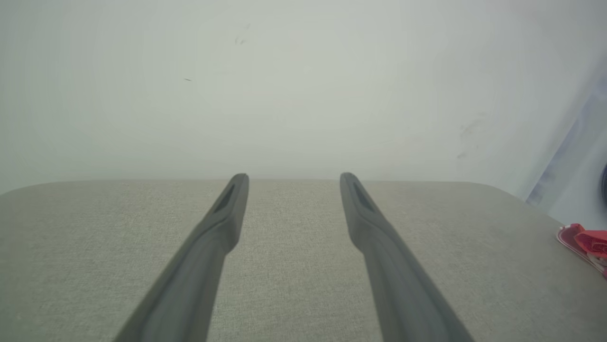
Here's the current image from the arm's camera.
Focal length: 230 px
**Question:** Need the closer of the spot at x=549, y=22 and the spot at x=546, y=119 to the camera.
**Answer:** the spot at x=549, y=22

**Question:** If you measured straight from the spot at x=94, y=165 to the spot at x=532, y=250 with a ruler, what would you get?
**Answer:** around 35.3 inches

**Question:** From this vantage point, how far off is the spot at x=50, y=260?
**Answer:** around 9.2 inches

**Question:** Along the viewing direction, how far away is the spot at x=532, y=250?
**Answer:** around 14.3 inches

